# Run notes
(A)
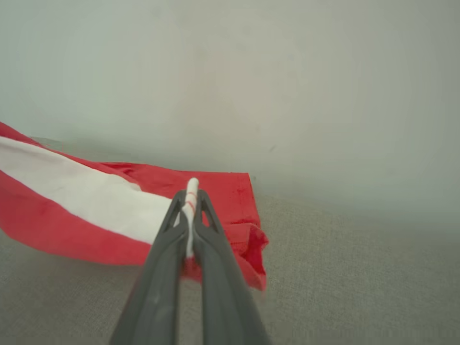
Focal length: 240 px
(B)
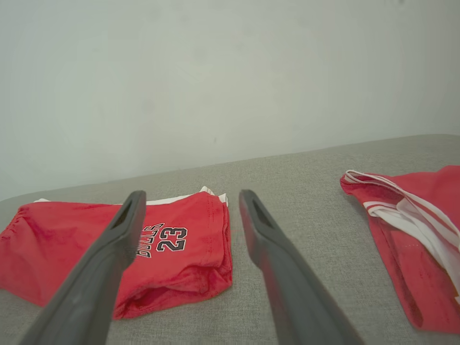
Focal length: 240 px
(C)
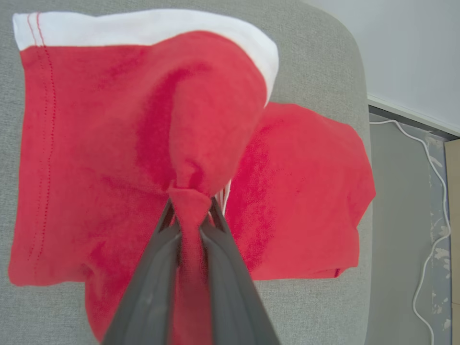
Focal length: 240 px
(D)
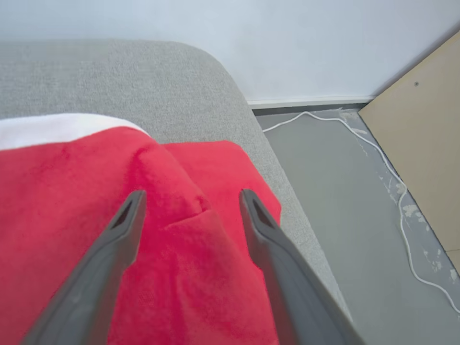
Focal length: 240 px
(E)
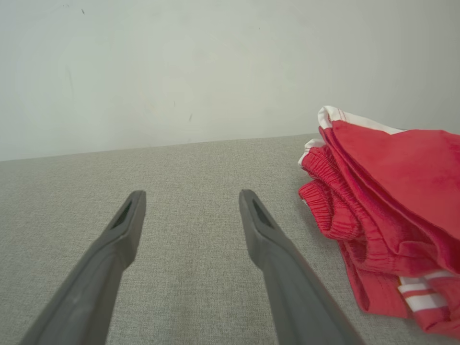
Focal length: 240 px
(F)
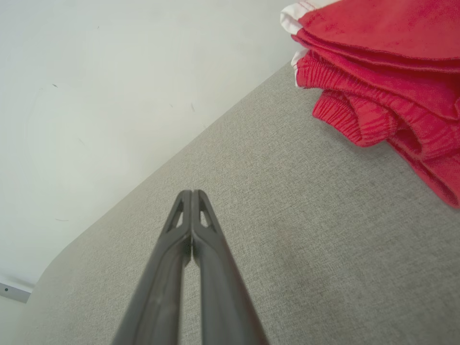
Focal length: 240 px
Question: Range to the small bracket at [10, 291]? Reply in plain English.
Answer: Close to 0.802 metres.

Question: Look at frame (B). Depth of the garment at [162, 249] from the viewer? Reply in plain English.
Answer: The camera is 0.235 metres from the garment at [162, 249].

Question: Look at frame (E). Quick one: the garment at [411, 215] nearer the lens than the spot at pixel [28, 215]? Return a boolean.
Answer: true

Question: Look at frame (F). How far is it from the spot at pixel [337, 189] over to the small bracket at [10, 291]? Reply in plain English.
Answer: They're about 1.214 metres apart.

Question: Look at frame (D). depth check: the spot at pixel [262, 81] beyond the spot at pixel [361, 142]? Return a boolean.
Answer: false

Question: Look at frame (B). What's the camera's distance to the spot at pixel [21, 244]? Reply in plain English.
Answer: Maybe 0.230 metres.

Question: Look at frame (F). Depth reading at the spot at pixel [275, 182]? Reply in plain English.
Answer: About 0.208 metres from the camera.

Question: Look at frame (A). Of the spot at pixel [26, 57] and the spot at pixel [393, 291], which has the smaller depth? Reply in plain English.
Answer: the spot at pixel [393, 291]

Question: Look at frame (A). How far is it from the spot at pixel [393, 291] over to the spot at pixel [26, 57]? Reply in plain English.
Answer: Approximately 0.815 metres.

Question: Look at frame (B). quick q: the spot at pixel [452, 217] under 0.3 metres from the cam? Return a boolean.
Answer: true

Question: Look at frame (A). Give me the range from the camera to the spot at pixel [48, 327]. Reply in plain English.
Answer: Approximately 0.194 metres.

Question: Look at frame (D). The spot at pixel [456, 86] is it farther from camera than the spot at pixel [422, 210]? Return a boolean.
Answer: false

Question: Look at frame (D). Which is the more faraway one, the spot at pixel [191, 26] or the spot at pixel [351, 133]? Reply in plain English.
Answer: That would be the spot at pixel [351, 133].

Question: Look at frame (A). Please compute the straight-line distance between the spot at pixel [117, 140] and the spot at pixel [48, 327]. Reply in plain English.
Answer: 0.468 metres or so.

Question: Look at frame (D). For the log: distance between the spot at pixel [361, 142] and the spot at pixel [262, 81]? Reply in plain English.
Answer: That's roughly 0.568 metres.

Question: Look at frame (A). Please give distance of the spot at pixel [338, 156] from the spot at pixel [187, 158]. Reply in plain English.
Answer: roughly 0.298 metres

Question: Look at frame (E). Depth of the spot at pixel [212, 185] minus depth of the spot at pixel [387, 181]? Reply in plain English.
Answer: It's 0.106 metres farther away.

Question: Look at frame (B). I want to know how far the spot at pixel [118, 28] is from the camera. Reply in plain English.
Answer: 0.459 metres or so.

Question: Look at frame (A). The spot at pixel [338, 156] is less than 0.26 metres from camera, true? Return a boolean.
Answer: false

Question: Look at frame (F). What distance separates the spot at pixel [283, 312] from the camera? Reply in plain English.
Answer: It's about 0.146 metres away.

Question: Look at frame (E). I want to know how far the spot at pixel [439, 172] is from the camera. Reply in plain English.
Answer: That's 0.193 metres.

